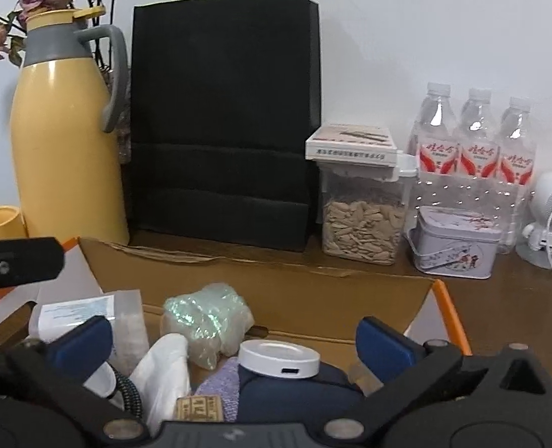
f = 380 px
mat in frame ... 0
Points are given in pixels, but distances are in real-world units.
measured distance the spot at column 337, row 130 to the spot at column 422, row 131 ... 12.1 centimetres
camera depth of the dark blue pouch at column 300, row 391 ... 15.0 centimetres
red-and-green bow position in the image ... no red-and-green bow visible
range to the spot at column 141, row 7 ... 42.7 centimetres
